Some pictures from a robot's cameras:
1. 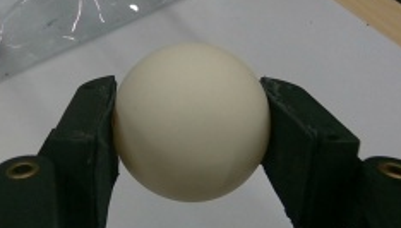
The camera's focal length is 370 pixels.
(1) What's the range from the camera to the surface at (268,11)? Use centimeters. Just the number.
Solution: 36.6
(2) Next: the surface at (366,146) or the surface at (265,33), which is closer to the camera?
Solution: surface at (366,146)
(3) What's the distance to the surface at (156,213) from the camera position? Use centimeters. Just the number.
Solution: 23.9
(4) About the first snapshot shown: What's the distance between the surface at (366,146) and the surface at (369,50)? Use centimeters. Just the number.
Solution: 10.8
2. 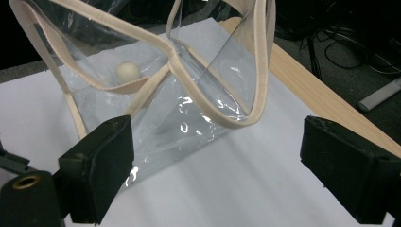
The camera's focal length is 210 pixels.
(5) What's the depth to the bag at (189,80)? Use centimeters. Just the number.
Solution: 15.0
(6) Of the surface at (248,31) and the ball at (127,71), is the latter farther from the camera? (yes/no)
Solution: yes
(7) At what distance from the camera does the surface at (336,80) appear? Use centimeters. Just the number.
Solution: 128.2
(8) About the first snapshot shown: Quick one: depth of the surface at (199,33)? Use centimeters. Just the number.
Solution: 33.3
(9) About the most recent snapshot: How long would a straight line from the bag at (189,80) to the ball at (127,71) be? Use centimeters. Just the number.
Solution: 27.6
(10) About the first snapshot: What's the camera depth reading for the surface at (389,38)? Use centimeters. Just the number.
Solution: 37.5
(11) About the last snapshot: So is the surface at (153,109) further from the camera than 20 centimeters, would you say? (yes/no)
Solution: yes
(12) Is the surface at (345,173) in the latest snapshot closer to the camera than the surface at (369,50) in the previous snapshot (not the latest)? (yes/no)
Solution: yes
